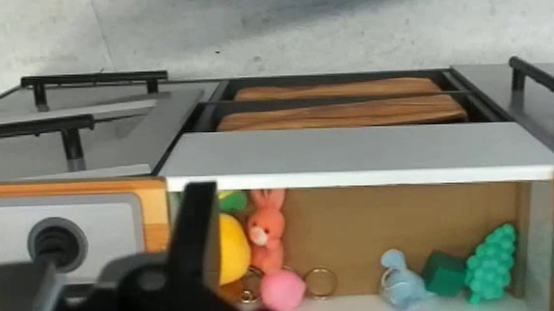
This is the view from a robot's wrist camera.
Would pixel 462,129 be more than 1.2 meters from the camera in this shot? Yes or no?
no
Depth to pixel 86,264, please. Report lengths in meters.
about 0.588 meters
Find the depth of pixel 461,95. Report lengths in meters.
about 0.883 meters
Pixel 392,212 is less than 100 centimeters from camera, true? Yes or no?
yes
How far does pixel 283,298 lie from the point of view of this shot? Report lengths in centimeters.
about 66.6 centimeters
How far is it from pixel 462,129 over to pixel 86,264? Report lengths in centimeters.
about 37.2 centimeters
